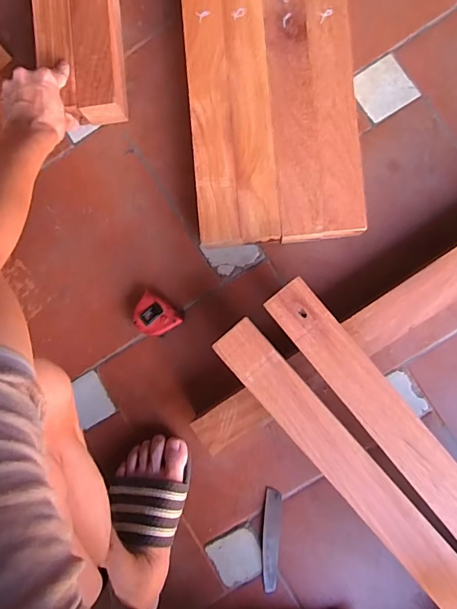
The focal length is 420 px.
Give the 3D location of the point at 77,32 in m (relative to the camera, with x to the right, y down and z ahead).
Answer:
(-0.212, -0.382, 0.589)

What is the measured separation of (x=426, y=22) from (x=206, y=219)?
420 mm

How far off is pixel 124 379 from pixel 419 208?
0.486 metres

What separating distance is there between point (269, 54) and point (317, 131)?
0.125 m

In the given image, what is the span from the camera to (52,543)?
168mm

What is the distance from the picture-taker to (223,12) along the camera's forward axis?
1.860 ft

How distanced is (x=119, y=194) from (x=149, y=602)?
0.549 metres

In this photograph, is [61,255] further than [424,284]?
Yes

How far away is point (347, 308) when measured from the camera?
610 millimetres

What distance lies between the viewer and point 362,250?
1.950ft

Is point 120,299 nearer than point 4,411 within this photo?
No

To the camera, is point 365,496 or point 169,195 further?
point 169,195

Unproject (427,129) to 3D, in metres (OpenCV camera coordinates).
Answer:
(0.278, -0.244, 0.585)

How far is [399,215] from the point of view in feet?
1.927

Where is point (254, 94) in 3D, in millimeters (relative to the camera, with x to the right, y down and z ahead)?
(35, -280, 559)

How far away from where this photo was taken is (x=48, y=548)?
0.165 metres

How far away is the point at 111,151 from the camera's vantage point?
0.634 meters

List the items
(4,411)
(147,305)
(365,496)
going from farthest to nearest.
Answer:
(147,305)
(365,496)
(4,411)

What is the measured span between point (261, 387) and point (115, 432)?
255 mm

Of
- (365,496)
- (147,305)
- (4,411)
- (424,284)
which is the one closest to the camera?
(4,411)

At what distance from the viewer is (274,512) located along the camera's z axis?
58.8cm

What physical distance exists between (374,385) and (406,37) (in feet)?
1.600

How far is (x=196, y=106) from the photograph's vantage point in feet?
1.854
